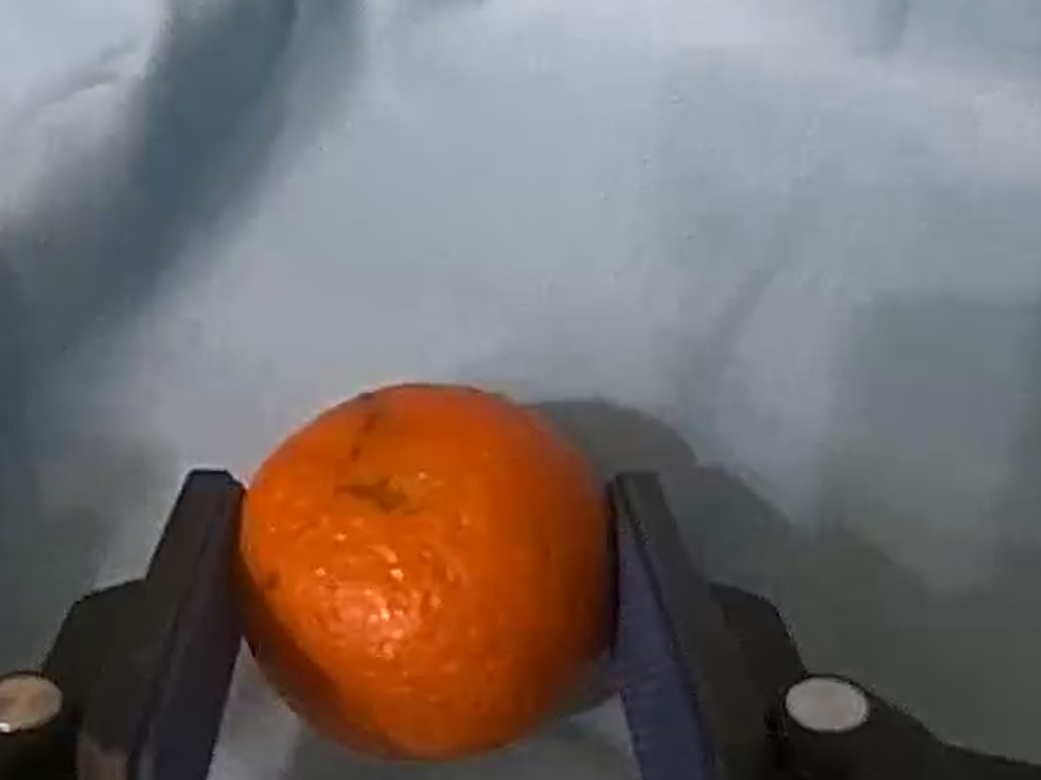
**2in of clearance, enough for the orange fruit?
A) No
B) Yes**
B

